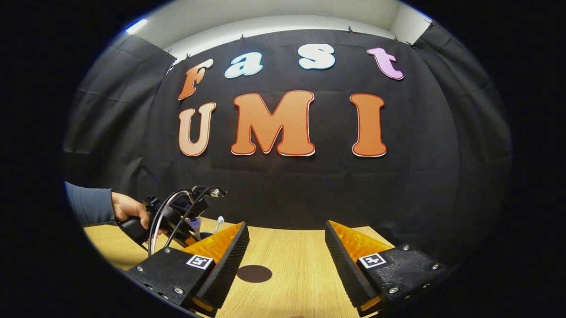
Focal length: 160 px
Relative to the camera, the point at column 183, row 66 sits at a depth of 79cm.
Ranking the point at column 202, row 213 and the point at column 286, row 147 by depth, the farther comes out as the point at column 202, row 213.
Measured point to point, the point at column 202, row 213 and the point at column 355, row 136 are 83cm apart.
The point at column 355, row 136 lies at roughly 52cm from the camera.
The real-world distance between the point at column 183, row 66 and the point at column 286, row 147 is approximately 114cm.
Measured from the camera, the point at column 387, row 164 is 49cm away.
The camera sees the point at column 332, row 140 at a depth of 54cm.
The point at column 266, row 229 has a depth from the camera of 59cm.
